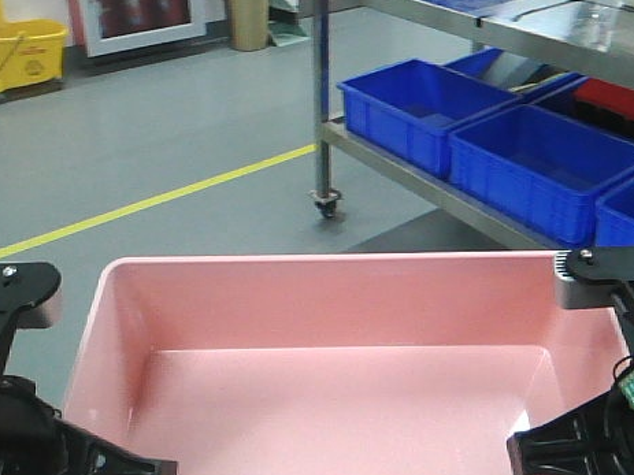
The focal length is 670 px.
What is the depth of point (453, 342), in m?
0.504
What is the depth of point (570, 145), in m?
1.887
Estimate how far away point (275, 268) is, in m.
0.442
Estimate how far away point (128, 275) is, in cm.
43.9
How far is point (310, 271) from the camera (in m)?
0.446
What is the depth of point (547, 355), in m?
0.504
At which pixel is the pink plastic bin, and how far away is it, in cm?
(285, 374), 48.7 cm
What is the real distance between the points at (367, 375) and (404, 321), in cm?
4.8
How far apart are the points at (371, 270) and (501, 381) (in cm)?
13.6
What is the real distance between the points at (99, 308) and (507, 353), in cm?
29.1
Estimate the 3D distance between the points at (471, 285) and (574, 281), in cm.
12.4
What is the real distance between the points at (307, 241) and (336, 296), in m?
1.859
